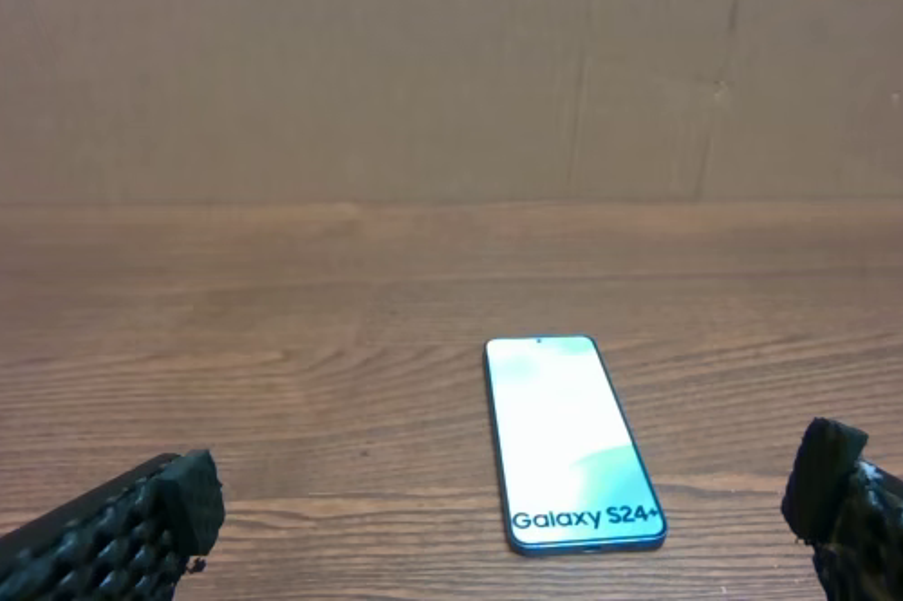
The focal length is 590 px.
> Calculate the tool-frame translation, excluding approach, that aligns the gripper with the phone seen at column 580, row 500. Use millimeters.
48mm to the right and 155mm down
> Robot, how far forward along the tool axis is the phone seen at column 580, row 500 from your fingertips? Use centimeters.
14.1cm
